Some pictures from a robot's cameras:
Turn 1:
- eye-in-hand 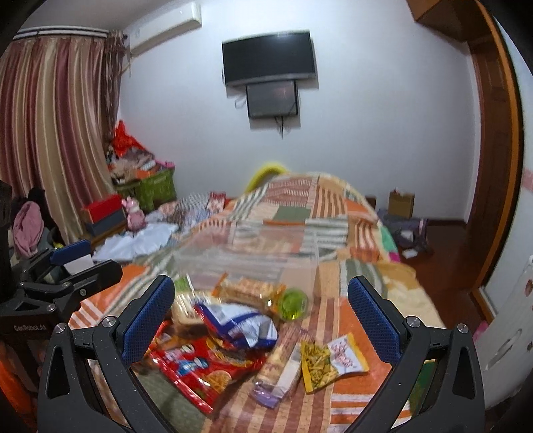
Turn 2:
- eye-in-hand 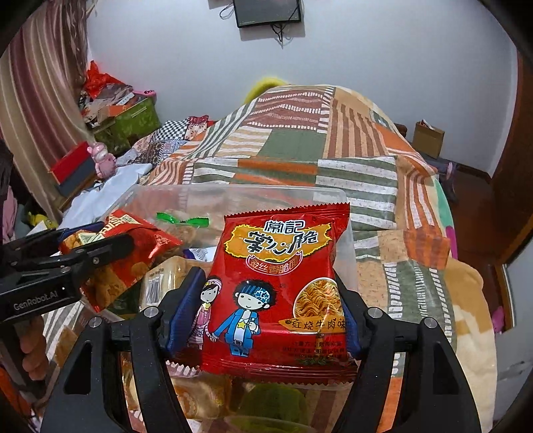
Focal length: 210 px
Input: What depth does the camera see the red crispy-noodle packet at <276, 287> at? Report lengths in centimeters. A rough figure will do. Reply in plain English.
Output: The z-distance from the camera to the red crispy-noodle packet at <276, 287> is 9 cm.
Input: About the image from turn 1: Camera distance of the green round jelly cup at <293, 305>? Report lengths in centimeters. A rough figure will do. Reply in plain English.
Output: The z-distance from the camera to the green round jelly cup at <293, 305> is 29 cm.
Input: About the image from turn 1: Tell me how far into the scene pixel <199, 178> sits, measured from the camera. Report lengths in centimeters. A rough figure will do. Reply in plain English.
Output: The z-distance from the camera to pixel <199, 178> is 190 cm.
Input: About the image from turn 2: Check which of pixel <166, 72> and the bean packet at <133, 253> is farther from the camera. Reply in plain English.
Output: Of the pair pixel <166, 72> and the bean packet at <133, 253>, the one farther out is pixel <166, 72>.
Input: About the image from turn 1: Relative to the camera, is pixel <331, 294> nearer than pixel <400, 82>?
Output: Yes
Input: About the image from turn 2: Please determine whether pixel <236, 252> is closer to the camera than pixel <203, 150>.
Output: Yes
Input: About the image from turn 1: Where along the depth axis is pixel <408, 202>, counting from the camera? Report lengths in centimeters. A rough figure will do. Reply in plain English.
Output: The camera is separated from pixel <408, 202> by 123 cm.
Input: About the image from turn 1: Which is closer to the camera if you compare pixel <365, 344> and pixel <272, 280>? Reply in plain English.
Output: Out of pixel <365, 344> and pixel <272, 280>, closest to the camera is pixel <365, 344>.
